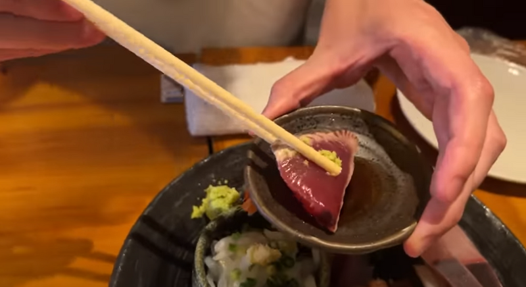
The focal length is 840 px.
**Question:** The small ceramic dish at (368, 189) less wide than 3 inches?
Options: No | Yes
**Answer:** No

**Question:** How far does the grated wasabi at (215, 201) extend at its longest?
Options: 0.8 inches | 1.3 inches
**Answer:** 1.3 inches

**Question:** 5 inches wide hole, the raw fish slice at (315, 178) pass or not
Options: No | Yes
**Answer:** Yes

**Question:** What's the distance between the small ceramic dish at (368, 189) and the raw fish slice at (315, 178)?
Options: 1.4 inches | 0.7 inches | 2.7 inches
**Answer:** 1.4 inches

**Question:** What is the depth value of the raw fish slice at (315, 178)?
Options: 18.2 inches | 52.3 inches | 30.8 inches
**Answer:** 18.2 inches

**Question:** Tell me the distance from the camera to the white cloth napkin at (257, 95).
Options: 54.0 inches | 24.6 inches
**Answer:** 24.6 inches

